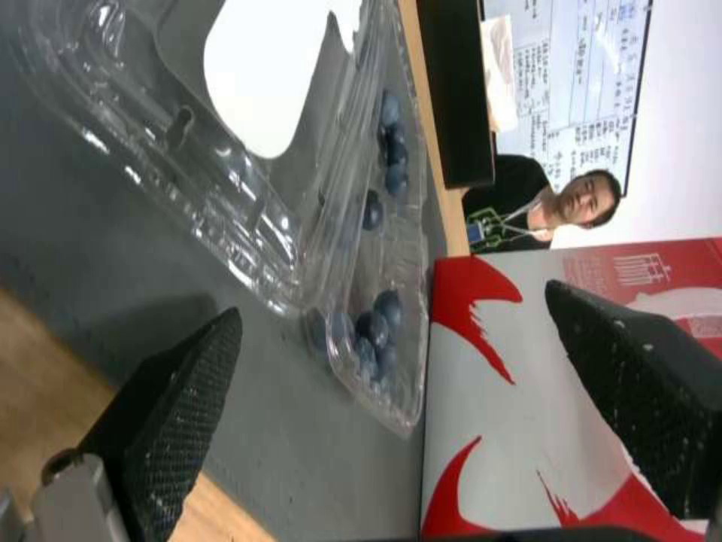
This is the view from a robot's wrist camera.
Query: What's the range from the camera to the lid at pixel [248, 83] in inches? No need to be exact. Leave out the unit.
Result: 4
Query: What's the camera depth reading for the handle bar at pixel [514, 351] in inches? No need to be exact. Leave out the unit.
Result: not in the image
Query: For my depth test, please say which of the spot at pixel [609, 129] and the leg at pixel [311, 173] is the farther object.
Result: no leg in view
